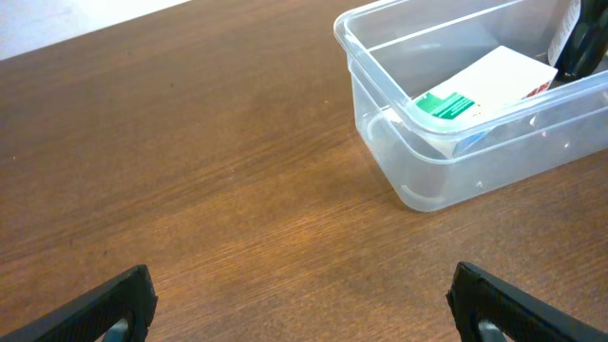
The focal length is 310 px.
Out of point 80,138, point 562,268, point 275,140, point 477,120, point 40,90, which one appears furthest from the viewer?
point 40,90

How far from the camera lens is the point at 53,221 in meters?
0.273

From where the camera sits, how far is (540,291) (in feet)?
0.602

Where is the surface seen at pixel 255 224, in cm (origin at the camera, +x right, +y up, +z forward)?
(-3.8, -4.1, 24.0)

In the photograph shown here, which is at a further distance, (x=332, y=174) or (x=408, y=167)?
(x=332, y=174)

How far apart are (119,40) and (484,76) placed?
1.661ft

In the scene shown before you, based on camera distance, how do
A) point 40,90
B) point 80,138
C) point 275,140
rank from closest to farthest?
point 275,140, point 80,138, point 40,90

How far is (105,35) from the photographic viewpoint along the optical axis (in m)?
0.492

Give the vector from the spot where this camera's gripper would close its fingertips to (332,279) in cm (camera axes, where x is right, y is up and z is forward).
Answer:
(2.0, -3.8, 11.0)

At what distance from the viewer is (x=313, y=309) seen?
19.6cm

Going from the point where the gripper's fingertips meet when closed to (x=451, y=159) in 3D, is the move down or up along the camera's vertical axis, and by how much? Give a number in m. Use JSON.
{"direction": "up", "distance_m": 0.041}

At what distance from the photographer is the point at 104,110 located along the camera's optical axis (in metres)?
0.366

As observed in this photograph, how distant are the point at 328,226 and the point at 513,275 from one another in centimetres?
12.2

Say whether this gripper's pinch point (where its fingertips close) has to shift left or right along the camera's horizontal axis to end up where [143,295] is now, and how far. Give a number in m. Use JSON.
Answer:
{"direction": "left", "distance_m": 0.046}

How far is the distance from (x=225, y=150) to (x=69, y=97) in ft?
0.867

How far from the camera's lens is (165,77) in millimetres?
391

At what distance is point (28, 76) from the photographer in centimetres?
45.0

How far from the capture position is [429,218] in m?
0.222

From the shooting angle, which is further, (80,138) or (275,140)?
(80,138)

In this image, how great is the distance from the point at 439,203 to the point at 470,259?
4.1cm

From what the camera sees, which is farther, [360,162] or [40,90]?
[40,90]

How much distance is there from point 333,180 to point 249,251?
87 millimetres

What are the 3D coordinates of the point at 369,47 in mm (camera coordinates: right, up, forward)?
(50, 96, 236)

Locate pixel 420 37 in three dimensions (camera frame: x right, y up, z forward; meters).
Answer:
(0.093, 0.107, 0.245)

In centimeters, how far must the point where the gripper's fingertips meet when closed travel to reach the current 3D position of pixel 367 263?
12.5

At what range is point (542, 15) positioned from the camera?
0.875 feet
